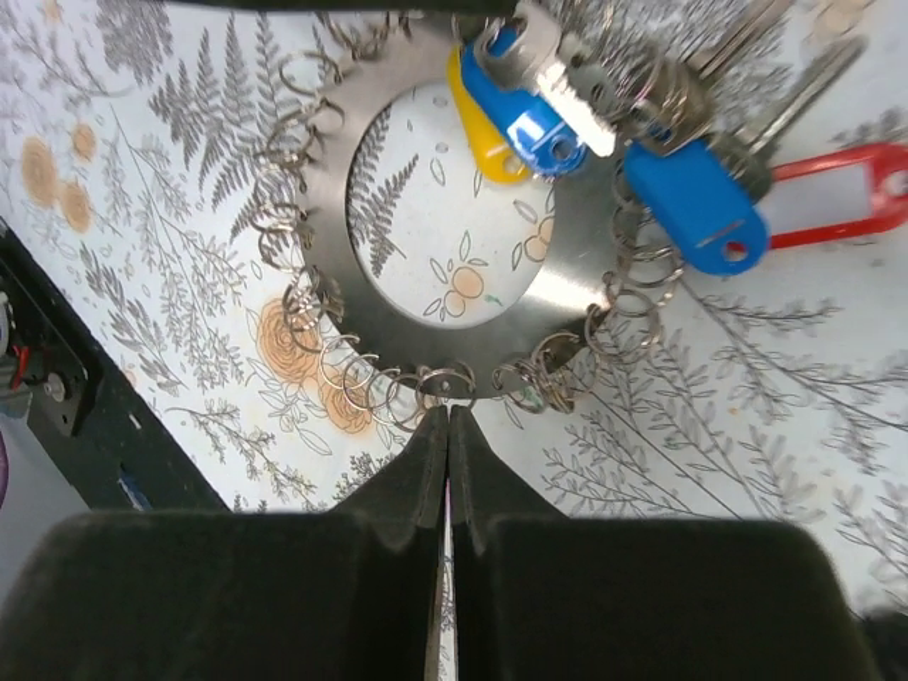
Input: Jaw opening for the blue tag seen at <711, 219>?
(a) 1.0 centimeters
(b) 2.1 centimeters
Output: b
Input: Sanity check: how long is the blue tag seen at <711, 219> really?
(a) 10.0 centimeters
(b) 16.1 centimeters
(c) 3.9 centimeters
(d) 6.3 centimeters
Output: c
